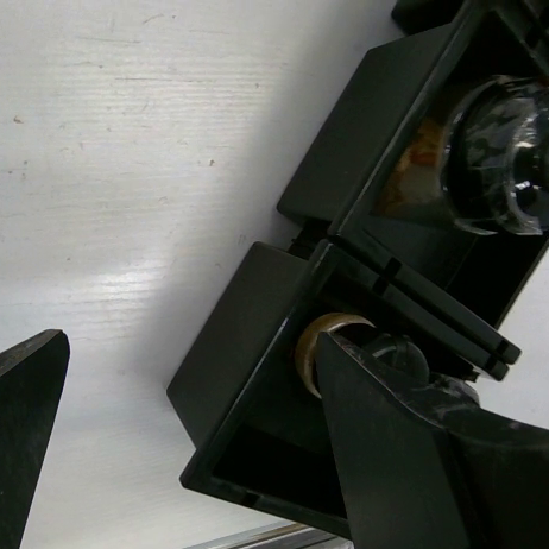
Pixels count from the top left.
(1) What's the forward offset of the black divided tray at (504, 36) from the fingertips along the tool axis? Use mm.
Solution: Approx. 123 mm.
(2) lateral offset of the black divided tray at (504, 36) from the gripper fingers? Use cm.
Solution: Right 12.9 cm.
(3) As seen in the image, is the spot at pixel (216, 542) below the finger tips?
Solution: Yes.
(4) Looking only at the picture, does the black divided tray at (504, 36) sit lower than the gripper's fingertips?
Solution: No.
